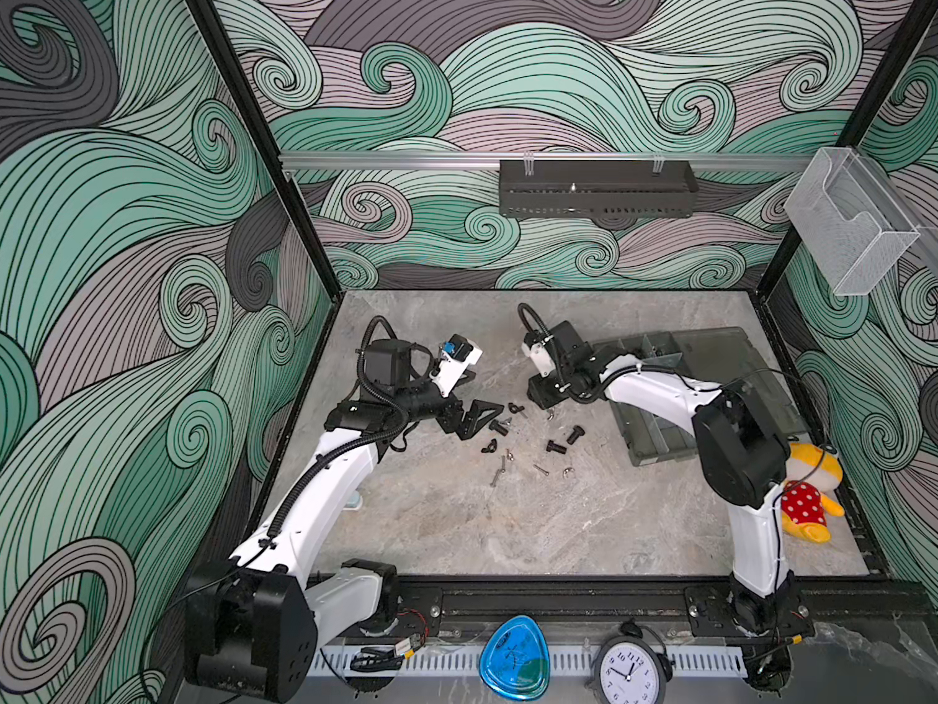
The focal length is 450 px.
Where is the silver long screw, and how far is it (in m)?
(504, 458), 0.929 m
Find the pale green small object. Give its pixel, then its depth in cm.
(353, 503), 84.1 cm
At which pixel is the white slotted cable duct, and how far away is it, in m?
(576, 662), 0.710 m
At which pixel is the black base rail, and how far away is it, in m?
(839, 609), 0.768 m
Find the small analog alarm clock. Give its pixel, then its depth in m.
(634, 667), 0.681 m
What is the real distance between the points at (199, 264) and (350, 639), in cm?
67.2
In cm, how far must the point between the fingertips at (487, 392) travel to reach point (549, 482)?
25.1
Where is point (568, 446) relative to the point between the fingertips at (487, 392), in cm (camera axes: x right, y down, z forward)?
15.4, 13.6, 15.6
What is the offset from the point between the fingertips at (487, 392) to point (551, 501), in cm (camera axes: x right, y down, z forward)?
11.6, 22.3, 8.5
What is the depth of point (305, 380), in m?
1.110
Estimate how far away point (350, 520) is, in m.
0.849
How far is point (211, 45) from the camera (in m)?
0.786
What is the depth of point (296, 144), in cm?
95.5
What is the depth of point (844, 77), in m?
0.856
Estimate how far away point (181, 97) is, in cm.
73.2
